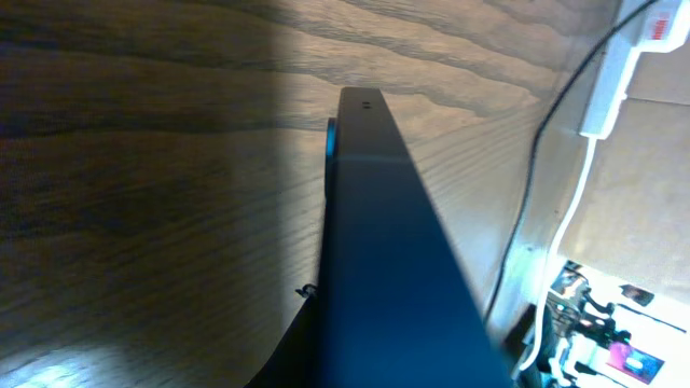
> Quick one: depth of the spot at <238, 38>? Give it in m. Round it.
Somewhere near 0.08 m.
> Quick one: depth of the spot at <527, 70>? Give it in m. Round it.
Somewhere near 0.22 m.
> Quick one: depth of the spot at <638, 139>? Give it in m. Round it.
Somewhere near 0.70 m.
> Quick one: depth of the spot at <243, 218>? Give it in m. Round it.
Somewhere near 0.10 m.
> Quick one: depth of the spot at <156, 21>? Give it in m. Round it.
Somewhere near 0.07 m.
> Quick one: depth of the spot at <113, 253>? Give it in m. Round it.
Somewhere near 0.07 m.
